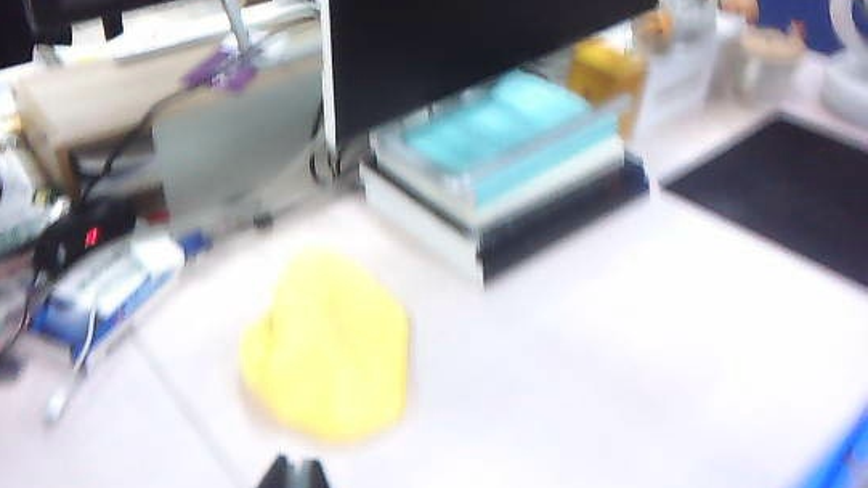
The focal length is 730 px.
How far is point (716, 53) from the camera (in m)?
1.08
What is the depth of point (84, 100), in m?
0.87
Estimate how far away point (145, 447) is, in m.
0.63
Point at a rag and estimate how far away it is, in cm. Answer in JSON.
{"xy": [328, 350], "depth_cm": 65.4}
